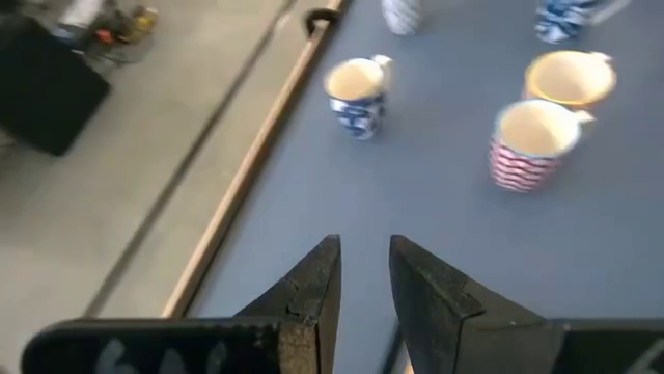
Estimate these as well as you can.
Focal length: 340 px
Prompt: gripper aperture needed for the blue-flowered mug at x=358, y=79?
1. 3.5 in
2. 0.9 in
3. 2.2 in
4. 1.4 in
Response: 1. 3.5 in

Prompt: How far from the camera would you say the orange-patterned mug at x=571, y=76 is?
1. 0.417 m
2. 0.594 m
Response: 1. 0.417 m

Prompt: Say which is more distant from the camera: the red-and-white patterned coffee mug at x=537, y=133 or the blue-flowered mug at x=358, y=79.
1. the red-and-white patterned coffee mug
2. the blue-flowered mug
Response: 2. the blue-flowered mug

